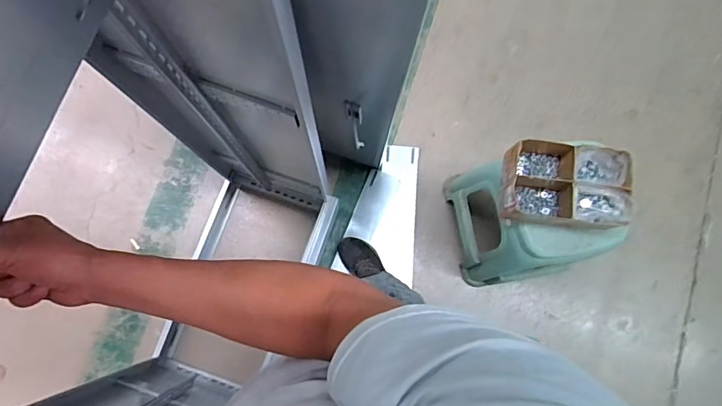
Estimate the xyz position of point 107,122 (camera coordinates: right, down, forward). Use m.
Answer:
(-0.873, -0.277, 1.579)

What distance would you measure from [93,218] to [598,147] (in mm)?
1538

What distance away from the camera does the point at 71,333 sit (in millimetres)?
1516

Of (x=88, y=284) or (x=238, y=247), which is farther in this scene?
(x=238, y=247)

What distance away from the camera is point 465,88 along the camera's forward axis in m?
1.639

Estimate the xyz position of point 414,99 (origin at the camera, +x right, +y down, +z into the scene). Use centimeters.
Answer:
(19.5, -37.1, 164.3)

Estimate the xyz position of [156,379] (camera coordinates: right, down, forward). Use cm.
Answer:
(-61.9, 53.5, 138.5)

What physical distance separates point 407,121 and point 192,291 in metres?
1.309

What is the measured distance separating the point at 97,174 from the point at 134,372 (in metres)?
0.666

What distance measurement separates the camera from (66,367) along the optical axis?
4.932 feet

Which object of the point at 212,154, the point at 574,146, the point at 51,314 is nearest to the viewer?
the point at 574,146

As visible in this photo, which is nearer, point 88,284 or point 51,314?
point 88,284

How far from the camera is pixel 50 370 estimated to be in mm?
1494

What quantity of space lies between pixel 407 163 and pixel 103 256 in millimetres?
1243

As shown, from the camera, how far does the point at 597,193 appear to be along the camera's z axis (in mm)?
1064

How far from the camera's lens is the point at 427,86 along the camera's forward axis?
64.34 inches

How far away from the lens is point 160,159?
5.142 ft

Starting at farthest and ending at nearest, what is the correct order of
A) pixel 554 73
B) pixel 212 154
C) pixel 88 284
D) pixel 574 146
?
pixel 554 73 > pixel 212 154 > pixel 574 146 > pixel 88 284

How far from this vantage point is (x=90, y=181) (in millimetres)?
1552

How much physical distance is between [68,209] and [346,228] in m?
0.939

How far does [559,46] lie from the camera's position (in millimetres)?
1693

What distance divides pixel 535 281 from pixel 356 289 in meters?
1.251

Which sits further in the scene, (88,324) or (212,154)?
(88,324)
